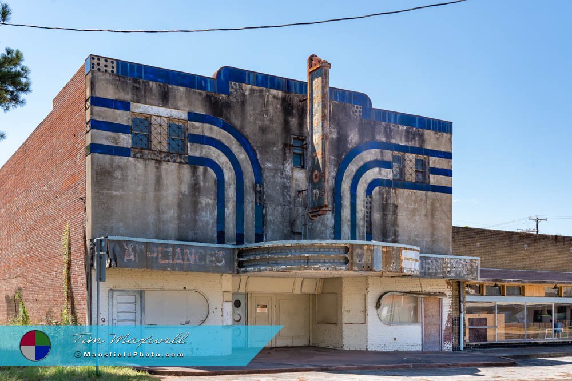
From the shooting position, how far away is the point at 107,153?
19406mm

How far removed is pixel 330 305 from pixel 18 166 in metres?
14.5

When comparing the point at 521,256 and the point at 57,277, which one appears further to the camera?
the point at 521,256

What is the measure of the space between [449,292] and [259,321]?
7.53m

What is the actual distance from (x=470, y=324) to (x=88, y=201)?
15.6 m

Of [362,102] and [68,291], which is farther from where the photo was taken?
[362,102]

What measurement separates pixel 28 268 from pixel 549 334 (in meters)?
21.7

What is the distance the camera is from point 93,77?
765 inches

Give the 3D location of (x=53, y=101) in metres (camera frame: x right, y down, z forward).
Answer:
(-8.27, -3.15, 23.39)

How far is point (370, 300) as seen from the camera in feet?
77.0

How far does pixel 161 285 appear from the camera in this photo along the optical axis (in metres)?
20.0

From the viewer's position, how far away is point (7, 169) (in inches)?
1197

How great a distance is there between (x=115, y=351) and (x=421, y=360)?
30.7 ft

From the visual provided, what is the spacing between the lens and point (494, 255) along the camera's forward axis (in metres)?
28.0

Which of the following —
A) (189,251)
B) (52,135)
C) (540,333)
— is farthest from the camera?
(540,333)

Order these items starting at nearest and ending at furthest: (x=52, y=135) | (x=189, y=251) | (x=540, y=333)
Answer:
(x=189, y=251) < (x=52, y=135) < (x=540, y=333)

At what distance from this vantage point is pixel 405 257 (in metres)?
20.4

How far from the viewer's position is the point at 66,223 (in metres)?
21.3

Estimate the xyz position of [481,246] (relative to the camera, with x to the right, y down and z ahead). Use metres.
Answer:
(8.23, 2.36, 27.72)

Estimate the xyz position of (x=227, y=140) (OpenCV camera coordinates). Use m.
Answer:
(-1.91, -1.64, 21.62)

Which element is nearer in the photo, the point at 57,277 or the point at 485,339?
the point at 57,277

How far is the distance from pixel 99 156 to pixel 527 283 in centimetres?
1809

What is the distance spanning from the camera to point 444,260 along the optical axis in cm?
2450
